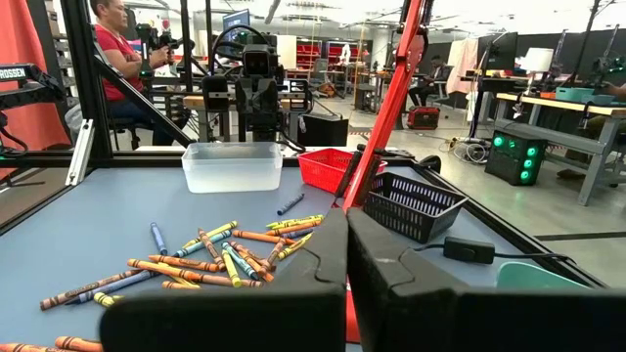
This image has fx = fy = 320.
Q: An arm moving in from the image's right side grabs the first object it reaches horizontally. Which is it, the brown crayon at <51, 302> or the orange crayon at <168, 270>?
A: The orange crayon
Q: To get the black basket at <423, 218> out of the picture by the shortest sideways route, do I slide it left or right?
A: Right
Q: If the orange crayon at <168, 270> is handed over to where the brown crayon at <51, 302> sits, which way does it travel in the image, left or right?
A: Left
